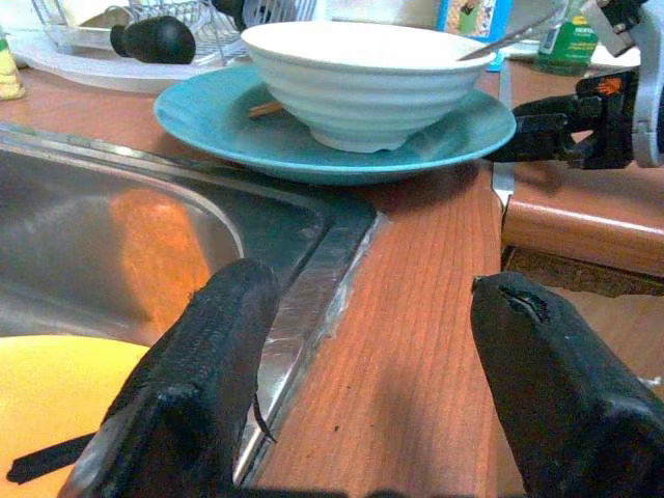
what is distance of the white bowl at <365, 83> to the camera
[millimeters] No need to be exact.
217 millimeters
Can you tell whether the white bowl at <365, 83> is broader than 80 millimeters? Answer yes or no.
Yes
